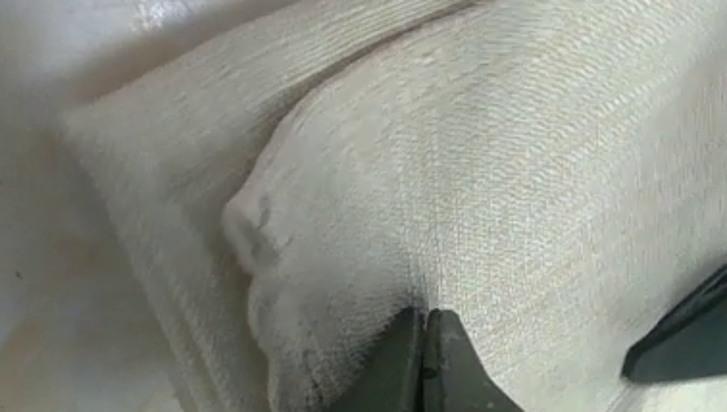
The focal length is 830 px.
Is the spot at pixel column 197, row 334 nearer to the camera than the spot at pixel column 439, row 262, or the other way round?
a. the spot at pixel column 439, row 262 b. the spot at pixel column 197, row 334
b. the spot at pixel column 197, row 334
Is the spot at pixel column 199, row 305 nearer to the camera than the spot at pixel column 660, row 328, or the other way round?
a. the spot at pixel column 199, row 305 b. the spot at pixel column 660, row 328
a. the spot at pixel column 199, row 305
Is the spot at pixel column 710, row 14 nearer to the camera than the spot at pixel column 43, row 170, or the other way round?
a. the spot at pixel column 710, row 14 b. the spot at pixel column 43, row 170
b. the spot at pixel column 43, row 170
From where this photo was taken, how far away is the spot at pixel column 158, row 76?
a. 10.5 cm b. 6.7 cm c. 16.6 cm
a. 10.5 cm
Compute the norm of the vector from the spot at pixel column 439, row 262 to the spot at pixel column 199, row 305.
a. 16.2 cm b. 8.5 cm c. 4.5 cm d. 2.4 cm
c. 4.5 cm
